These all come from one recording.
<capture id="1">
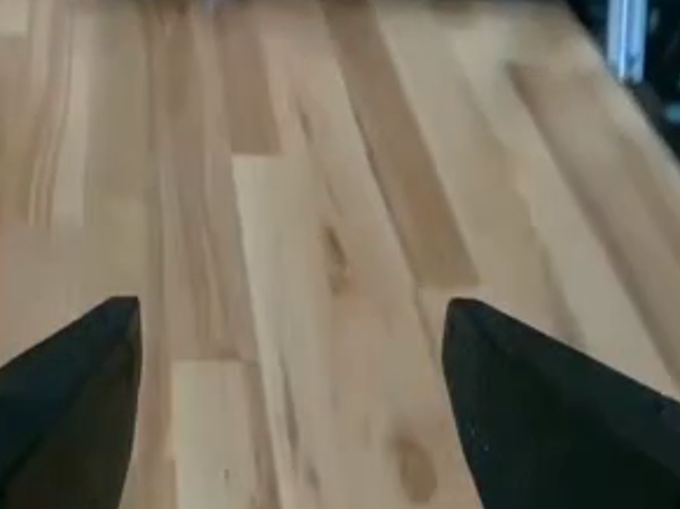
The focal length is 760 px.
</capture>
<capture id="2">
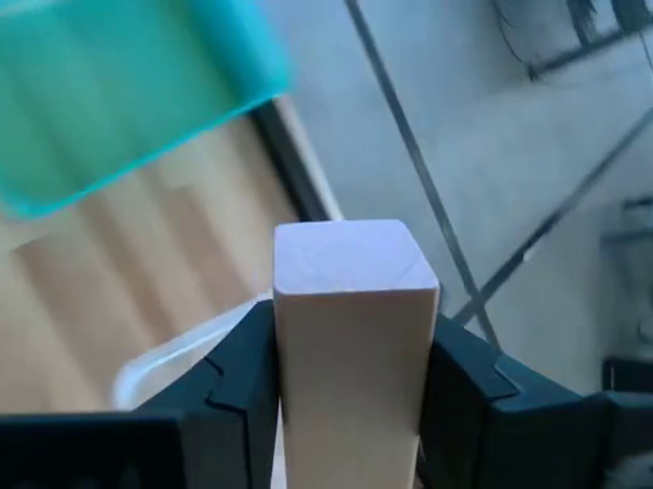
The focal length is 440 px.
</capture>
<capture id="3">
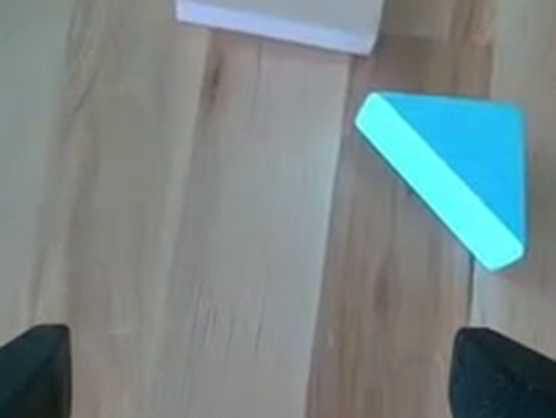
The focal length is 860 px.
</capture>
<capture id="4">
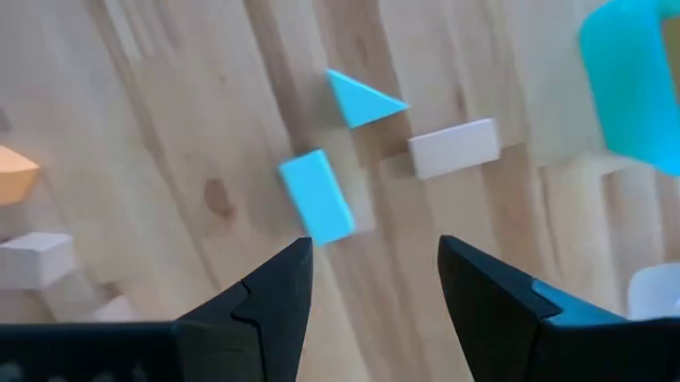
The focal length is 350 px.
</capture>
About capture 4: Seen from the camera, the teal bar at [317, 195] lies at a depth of 22.8 cm.
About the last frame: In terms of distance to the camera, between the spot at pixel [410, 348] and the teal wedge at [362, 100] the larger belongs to the spot at pixel [410, 348].
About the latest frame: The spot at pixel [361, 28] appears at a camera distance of 23.7 cm.
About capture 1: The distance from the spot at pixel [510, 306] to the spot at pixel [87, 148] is 25.9 cm.
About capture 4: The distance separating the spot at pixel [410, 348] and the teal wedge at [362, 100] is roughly 21.2 cm.
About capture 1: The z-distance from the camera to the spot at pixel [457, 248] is 45.4 cm.
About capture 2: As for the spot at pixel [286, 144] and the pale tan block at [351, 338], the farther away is the spot at pixel [286, 144].
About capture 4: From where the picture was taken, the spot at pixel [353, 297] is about 28.0 cm away.
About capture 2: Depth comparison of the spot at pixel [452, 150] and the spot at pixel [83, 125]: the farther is the spot at pixel [452, 150].
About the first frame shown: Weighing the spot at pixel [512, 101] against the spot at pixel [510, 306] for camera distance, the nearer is the spot at pixel [510, 306].
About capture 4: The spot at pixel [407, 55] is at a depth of 24.2 cm.
